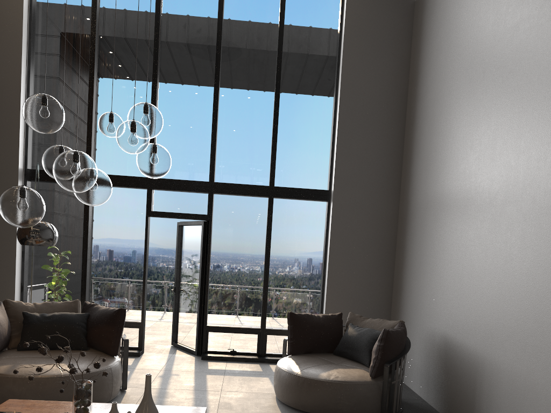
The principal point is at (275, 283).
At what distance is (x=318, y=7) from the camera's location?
22.0 feet

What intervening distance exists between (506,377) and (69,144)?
616 centimetres

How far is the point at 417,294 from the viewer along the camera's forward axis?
5.76 meters

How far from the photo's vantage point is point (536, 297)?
134 inches

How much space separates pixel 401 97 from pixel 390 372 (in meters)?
3.95

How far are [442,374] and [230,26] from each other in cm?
544

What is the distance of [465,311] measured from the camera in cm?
449

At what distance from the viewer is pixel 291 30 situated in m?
6.70

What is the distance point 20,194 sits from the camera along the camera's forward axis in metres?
2.59

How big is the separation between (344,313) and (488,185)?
2.99 meters

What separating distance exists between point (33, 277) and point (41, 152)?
5.77ft

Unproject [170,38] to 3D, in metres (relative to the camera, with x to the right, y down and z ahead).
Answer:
(-1.48, -3.43, 6.61)

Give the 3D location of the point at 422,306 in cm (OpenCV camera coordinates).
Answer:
(174, 28, 558)

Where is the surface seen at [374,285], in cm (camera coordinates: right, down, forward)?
(142, 4, 672)

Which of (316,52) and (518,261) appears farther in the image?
(316,52)

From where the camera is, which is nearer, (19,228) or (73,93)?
(19,228)

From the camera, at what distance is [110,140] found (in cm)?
664

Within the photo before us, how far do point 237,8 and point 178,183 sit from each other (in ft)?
8.54

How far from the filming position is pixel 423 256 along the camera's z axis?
565 cm

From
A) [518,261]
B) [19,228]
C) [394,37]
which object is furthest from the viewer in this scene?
[394,37]

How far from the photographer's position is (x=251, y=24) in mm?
6658

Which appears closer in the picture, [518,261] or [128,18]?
[518,261]

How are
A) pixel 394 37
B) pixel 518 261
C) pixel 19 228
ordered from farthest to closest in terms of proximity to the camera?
pixel 394 37
pixel 19 228
pixel 518 261
